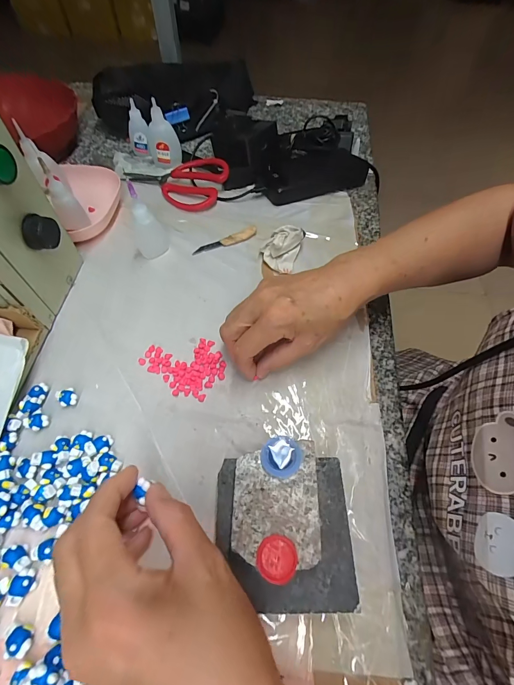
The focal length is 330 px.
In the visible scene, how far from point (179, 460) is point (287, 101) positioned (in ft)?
2.279

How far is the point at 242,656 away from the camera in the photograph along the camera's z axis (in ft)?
0.460

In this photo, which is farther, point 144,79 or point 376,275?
point 144,79

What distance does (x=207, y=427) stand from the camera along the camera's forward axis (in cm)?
29.3

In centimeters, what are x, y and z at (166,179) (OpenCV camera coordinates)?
(-13.4, -24.2, 48.5)

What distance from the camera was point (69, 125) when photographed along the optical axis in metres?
0.498

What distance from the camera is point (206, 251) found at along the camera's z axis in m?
0.405

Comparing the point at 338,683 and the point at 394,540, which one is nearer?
the point at 338,683

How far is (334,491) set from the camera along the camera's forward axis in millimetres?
254

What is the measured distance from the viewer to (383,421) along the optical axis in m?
0.308

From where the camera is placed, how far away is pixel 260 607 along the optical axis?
0.708ft

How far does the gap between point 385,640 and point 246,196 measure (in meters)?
0.487

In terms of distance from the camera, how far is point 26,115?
56.0 cm

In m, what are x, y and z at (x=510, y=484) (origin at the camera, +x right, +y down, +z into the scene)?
(0.153, 0.086, 0.197)

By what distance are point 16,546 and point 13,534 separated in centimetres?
1.2

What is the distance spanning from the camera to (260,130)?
1.566 feet

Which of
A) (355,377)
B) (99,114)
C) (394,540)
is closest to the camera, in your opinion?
(394,540)

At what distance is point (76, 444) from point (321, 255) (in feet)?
1.094

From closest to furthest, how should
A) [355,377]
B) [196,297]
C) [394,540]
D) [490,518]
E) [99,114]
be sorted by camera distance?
[490,518], [394,540], [355,377], [196,297], [99,114]

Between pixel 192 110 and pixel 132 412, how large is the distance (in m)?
0.610

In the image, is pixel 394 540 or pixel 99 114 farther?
pixel 99 114

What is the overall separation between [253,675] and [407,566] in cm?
16.3

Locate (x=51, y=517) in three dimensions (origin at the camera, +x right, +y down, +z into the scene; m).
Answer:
(-0.155, 0.132, 0.247)
